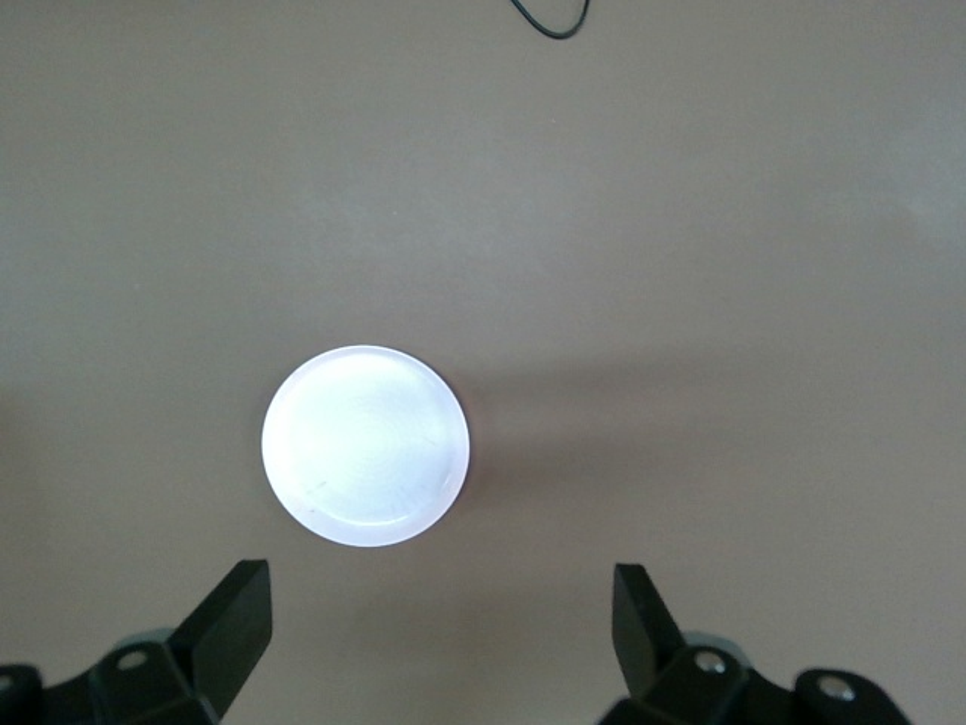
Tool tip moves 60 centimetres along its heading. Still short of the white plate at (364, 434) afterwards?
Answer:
no
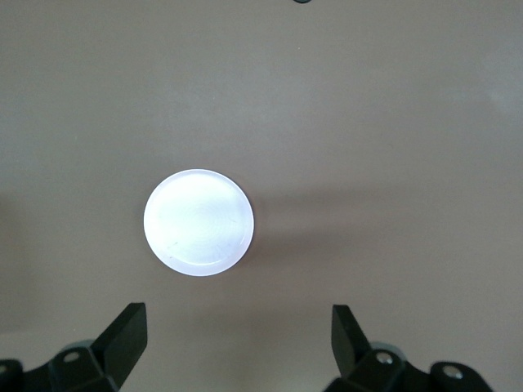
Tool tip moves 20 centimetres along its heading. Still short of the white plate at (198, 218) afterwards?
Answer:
yes
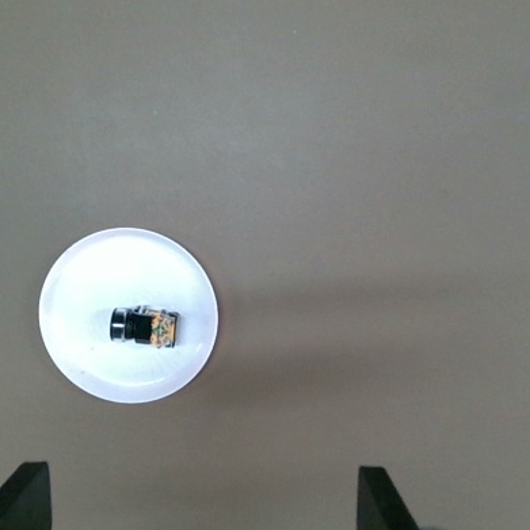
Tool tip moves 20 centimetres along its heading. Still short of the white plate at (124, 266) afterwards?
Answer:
yes
